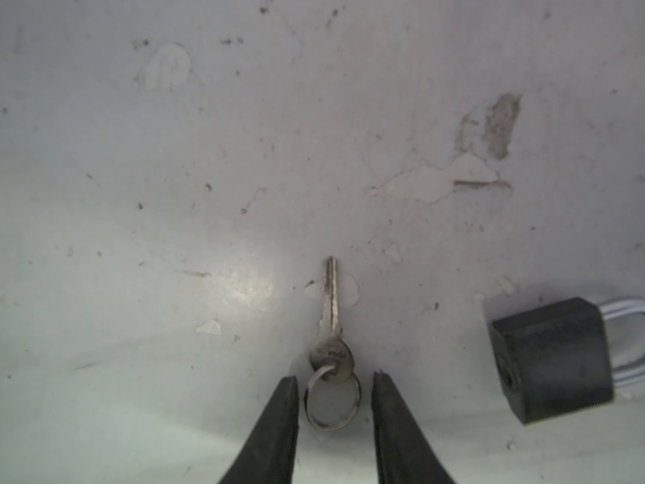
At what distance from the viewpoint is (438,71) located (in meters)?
0.078

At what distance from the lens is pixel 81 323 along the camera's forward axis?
0.102m

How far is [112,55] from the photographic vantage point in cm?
8.4

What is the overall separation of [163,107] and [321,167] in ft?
0.171

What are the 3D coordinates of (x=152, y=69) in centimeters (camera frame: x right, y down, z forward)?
(-5.2, -5.0, 8.4)

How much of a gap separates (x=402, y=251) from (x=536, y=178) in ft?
0.150

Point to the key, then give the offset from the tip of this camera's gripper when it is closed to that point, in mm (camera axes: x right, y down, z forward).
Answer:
[332, 309], offset (1, -26, -2)

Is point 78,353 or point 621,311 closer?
point 621,311

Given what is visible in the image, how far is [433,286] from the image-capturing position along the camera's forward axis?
0.294ft

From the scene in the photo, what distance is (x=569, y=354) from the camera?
3.06 inches

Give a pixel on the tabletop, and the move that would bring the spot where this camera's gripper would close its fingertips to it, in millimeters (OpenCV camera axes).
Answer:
(117, 167), offset (-69, -70, -5)

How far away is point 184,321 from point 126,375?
0.031 meters

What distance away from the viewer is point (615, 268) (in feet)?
0.277

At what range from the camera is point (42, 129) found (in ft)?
0.296

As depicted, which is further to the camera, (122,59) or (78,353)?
(78,353)

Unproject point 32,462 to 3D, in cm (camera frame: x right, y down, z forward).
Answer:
(-11.5, 8.2, 11.5)

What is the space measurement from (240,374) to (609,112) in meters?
0.142

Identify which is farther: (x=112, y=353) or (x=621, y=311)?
(x=112, y=353)

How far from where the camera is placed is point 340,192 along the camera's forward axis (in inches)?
3.40
